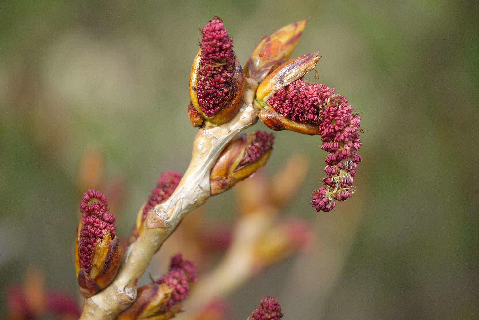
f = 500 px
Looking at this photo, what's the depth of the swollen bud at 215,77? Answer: 134mm.
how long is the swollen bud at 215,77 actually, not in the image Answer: 29mm.
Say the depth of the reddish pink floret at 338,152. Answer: 129mm.
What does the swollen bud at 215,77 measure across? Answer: 15mm.
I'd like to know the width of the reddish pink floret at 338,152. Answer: 10mm.
